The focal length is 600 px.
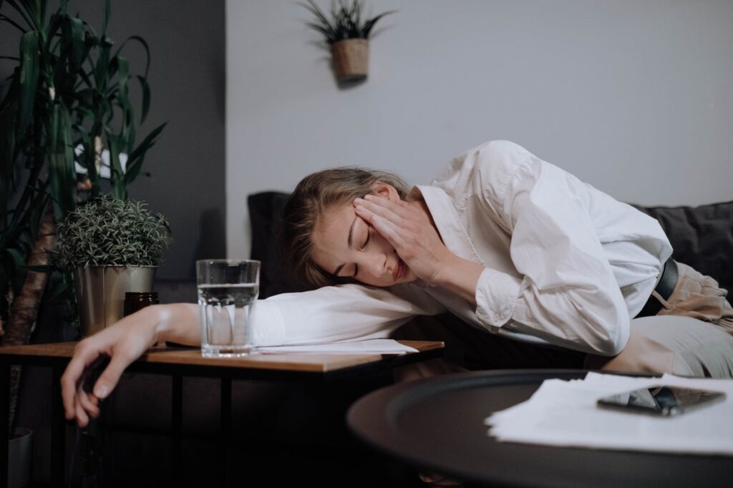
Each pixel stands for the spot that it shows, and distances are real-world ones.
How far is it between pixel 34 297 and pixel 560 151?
1.81 meters

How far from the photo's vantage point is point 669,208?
1823 millimetres

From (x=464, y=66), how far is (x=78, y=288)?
1812 mm

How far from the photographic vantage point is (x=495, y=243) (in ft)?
4.09

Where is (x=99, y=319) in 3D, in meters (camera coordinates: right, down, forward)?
(-0.48, 0.14, 1.08)

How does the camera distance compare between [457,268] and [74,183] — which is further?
[74,183]

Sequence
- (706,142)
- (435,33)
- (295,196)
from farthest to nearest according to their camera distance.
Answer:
(435,33), (706,142), (295,196)

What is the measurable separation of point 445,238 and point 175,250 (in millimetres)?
1552

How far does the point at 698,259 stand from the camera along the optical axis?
1.66 m

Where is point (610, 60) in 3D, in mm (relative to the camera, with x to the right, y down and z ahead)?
(893, -671, 2195)

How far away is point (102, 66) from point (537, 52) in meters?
1.56

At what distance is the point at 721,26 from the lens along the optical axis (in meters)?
2.04

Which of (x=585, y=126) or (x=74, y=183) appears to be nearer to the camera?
(x=74, y=183)

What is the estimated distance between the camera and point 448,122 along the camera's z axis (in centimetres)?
246

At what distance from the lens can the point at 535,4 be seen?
2.32 meters

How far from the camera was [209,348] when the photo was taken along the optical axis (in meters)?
0.85

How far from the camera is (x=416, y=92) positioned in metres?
2.53

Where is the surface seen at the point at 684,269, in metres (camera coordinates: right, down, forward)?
(0.75, 0.06, 1.41)

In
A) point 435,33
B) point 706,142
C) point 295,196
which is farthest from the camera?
point 435,33

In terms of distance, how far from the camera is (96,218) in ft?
3.81

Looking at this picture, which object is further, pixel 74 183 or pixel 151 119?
pixel 151 119

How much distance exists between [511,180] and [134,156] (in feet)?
3.52

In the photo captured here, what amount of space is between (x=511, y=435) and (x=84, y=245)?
0.94 m
